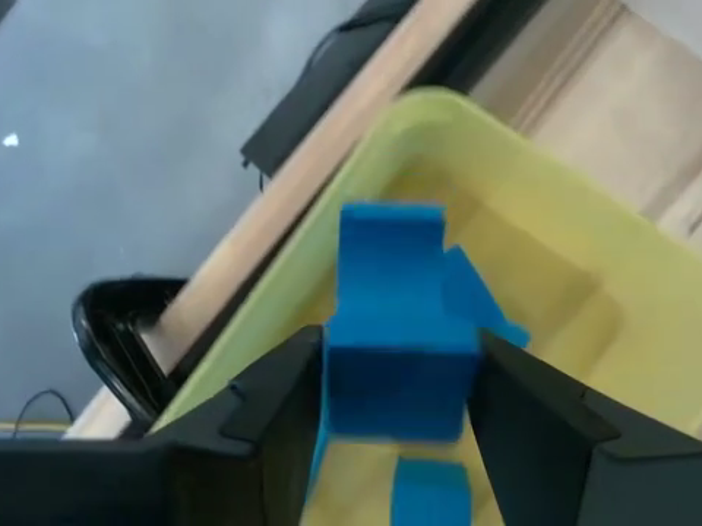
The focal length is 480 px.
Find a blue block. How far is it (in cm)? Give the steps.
Pixel: (430, 482)
Edge pixels: (392, 492), (470, 492)
Span in the image = 470 − 392 = 78 px
True span ≈ 2.8 cm
Depth = focal length × true span / span in the image = 480 × 2.8 / 78 = 17.2 cm
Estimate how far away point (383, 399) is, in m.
0.094
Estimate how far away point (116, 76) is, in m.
1.180
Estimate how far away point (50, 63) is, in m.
1.211
